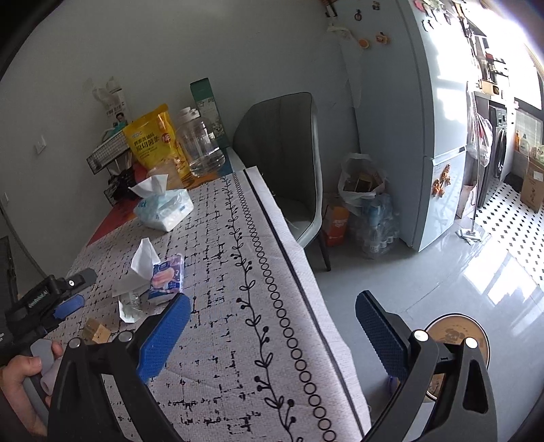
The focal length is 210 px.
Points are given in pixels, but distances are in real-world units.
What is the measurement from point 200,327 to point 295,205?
730 millimetres

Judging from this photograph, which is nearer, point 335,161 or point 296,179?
point 296,179

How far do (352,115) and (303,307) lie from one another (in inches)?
46.84

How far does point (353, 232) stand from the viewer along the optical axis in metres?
1.181

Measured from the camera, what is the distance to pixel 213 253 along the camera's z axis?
1.006ft

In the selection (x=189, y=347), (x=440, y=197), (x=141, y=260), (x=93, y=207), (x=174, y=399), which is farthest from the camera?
(x=93, y=207)

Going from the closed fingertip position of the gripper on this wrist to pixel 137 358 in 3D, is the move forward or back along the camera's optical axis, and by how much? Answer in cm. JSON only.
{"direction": "back", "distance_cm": 7.1}

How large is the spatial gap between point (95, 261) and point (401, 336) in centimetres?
64.3

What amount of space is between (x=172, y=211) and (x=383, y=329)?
0.420 meters

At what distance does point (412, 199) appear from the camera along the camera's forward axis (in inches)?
34.99

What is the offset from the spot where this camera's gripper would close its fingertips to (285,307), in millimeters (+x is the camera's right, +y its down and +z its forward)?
(13, 39, 75)

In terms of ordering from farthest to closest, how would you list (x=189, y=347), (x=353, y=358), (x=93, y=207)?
(x=93, y=207)
(x=353, y=358)
(x=189, y=347)

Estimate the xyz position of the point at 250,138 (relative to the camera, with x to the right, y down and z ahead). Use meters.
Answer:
(-0.103, -0.449, 0.913)

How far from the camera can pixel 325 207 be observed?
1181 millimetres

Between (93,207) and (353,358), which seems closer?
(353,358)

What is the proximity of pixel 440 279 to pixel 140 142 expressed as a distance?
1512 mm

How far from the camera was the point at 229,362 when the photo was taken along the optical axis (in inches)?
6.66

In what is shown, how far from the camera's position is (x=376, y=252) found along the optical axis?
106.4 centimetres

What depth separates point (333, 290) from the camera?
3.319ft

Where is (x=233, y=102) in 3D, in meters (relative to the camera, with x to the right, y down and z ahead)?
(-0.189, -0.637, 0.856)

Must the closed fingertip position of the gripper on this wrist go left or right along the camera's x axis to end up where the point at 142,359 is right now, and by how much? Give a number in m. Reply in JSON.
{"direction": "left", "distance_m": 0.050}

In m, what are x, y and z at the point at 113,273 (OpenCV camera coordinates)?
(-0.336, 0.084, 0.343)

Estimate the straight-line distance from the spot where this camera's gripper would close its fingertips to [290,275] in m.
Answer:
0.111

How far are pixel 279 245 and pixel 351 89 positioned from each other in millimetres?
1104

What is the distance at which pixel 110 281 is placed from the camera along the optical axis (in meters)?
0.322

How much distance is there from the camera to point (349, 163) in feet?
3.530

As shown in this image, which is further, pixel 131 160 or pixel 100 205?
pixel 100 205
